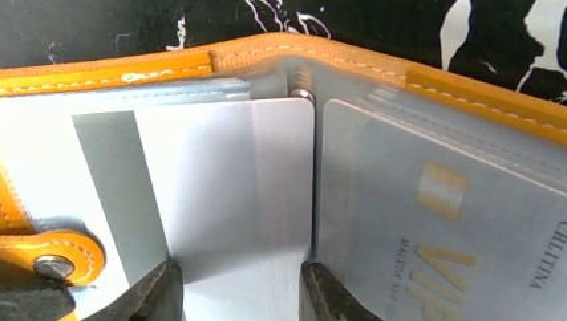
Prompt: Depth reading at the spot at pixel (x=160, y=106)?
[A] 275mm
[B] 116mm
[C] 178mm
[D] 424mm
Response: B

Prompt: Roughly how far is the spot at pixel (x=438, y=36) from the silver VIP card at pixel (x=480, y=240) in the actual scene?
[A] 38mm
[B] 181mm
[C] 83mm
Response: A

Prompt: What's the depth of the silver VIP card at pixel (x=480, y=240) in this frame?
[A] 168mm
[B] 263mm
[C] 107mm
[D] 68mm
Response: C

